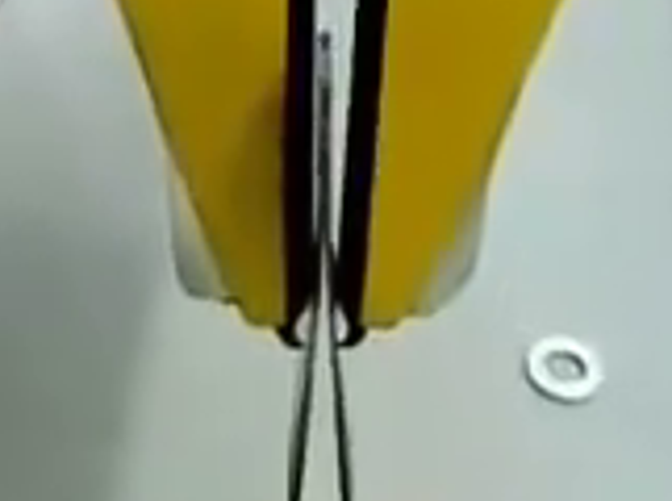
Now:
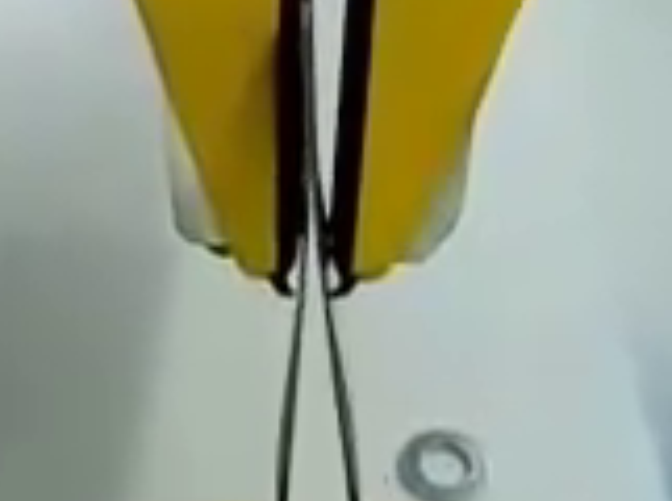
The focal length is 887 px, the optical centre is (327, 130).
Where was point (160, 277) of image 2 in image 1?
hidden
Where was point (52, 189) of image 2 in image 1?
hidden
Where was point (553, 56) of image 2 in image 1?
[615, 21]
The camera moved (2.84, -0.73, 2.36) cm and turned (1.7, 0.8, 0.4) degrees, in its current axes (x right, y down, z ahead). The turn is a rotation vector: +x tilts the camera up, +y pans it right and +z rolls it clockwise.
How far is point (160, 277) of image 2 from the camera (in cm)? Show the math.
In image 1: hidden, so can't triangulate
Estimated depth ≈ 22.6 cm
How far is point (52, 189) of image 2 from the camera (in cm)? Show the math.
In image 1: hidden, so can't triangulate
Estimated depth ≈ 25.2 cm
